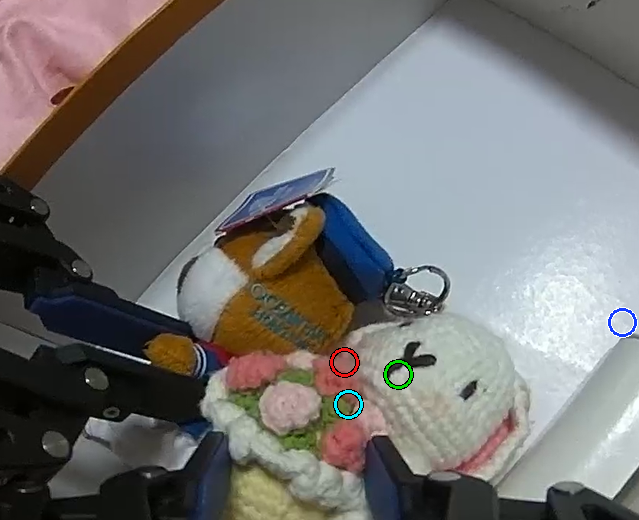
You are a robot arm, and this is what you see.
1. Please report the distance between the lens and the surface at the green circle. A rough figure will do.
~18 centimetres
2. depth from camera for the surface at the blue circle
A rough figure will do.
~22 centimetres
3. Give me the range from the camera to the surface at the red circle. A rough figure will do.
~18 centimetres
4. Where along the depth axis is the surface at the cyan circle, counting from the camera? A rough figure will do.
~17 centimetres
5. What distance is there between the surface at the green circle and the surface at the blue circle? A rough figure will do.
~11 centimetres
